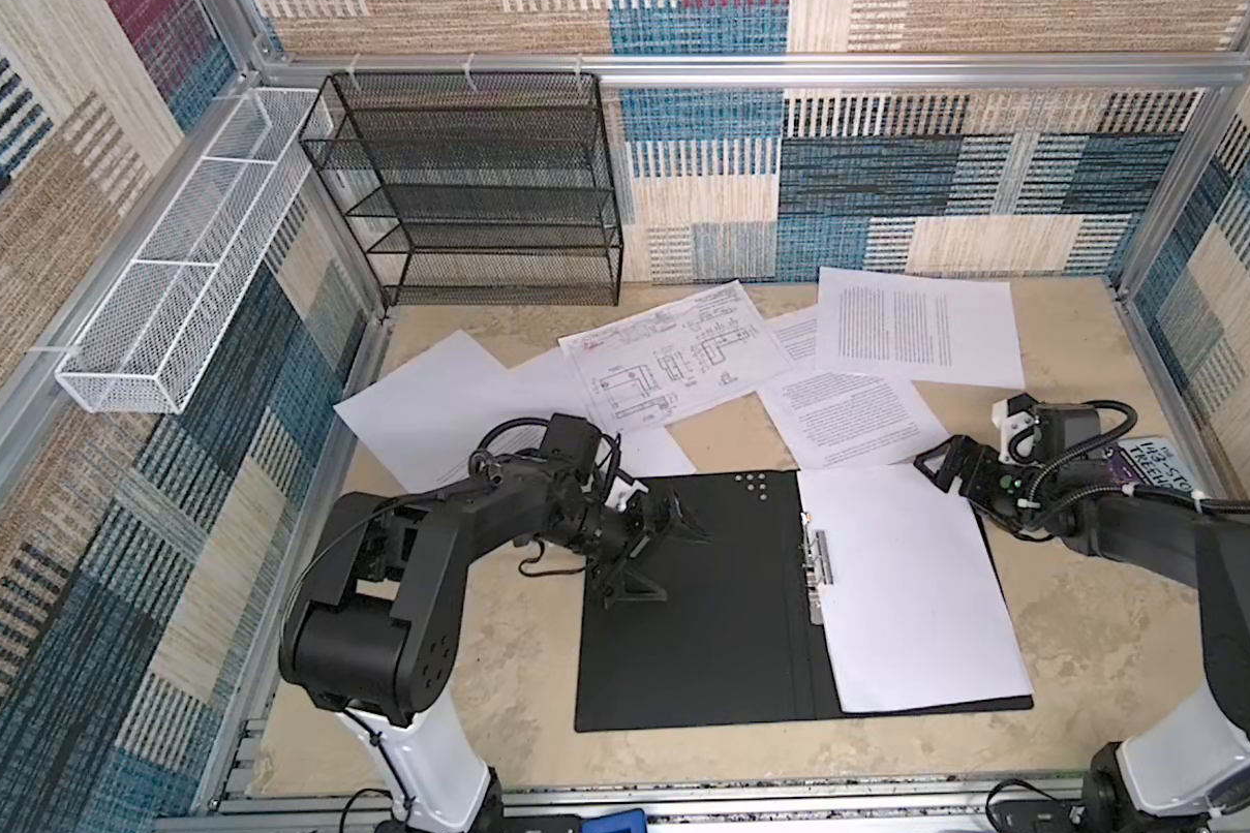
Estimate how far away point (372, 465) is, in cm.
104.0
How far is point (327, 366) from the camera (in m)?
1.14
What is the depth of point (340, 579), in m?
0.50
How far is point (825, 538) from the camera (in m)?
0.94
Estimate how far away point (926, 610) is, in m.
0.90
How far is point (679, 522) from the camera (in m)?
0.83
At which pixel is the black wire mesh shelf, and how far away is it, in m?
(459, 188), 1.128 m
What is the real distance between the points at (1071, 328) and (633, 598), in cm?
75.7
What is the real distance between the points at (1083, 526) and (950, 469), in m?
0.18
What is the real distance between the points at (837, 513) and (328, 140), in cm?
76.9
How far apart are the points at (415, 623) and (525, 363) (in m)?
0.69
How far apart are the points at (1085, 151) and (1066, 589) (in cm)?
59.8
